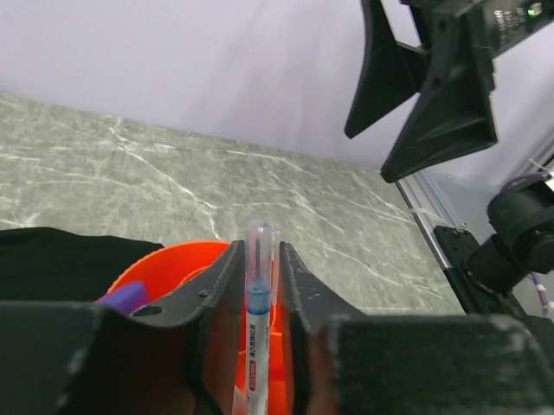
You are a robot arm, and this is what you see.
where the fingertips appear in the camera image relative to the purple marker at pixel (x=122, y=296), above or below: above
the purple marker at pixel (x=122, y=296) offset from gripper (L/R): left: 7 centimeters
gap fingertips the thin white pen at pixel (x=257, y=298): 2 centimeters
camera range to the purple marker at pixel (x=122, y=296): 16 centimeters
